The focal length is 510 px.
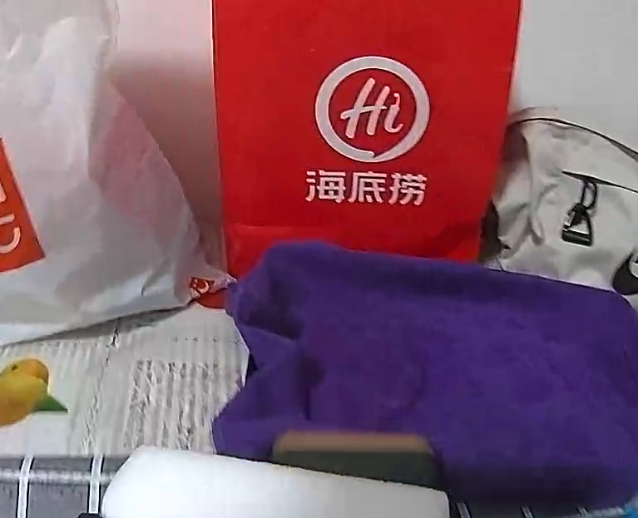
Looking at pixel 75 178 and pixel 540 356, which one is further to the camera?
pixel 540 356

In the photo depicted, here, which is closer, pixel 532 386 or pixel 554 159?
pixel 532 386

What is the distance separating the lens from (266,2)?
325mm

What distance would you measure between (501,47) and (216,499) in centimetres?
37.9

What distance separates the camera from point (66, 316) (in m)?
0.335

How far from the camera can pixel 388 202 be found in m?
0.418

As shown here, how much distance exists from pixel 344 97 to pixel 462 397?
0.755 ft

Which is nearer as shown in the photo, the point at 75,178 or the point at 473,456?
the point at 473,456

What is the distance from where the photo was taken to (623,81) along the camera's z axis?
0.527m

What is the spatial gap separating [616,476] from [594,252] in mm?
234

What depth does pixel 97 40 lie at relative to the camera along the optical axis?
26.4 cm

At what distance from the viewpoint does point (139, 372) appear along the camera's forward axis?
0.336 metres

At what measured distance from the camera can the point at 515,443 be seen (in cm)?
30.2

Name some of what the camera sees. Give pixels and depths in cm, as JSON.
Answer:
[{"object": "purple towel", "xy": [446, 352], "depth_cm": 37.7}, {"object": "red paper bag", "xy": [363, 120], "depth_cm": 37.9}, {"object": "beige Nike pouch", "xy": [620, 228], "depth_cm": 42.7}]

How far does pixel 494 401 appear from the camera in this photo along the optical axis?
0.338m

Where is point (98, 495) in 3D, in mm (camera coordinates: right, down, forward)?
(-118, 122, 232)

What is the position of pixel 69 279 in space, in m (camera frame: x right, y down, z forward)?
(-0.166, 0.008, 0.316)

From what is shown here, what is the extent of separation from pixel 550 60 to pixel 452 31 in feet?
0.750
